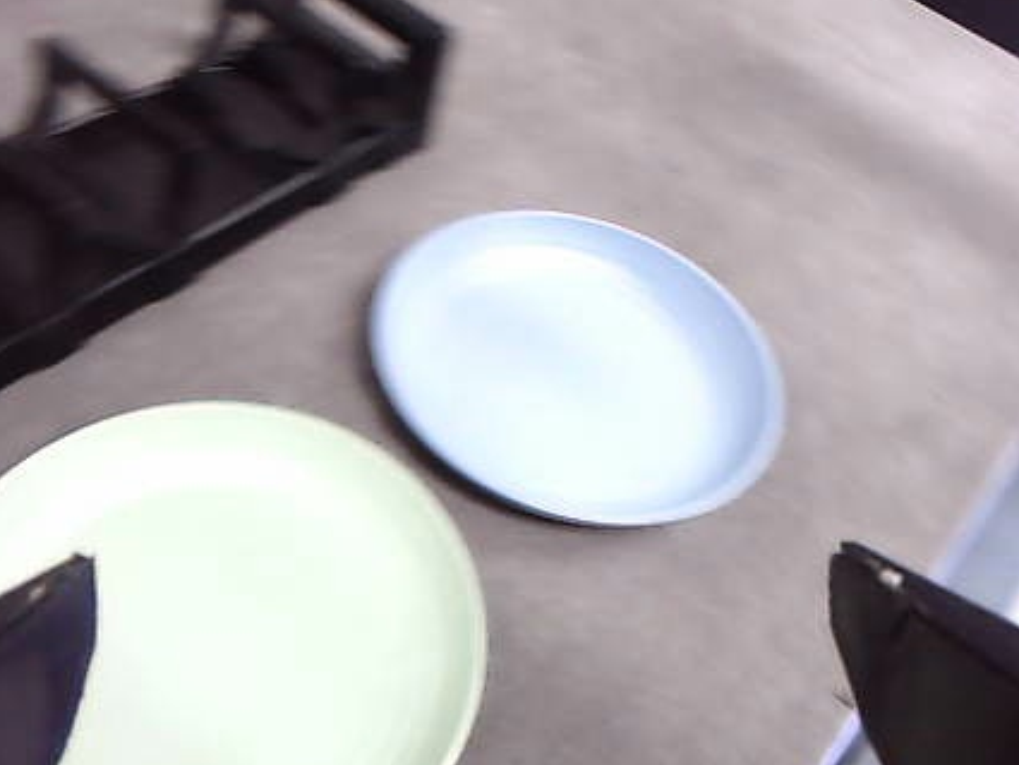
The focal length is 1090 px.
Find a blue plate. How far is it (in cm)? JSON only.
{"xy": [574, 363], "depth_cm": 55.0}
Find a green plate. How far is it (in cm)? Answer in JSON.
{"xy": [238, 655], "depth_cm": 40.9}
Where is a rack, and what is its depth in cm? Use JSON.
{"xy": [44, 197], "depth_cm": 44.8}
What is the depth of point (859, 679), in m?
0.125
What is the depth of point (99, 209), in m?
0.517
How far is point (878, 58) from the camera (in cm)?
82.9
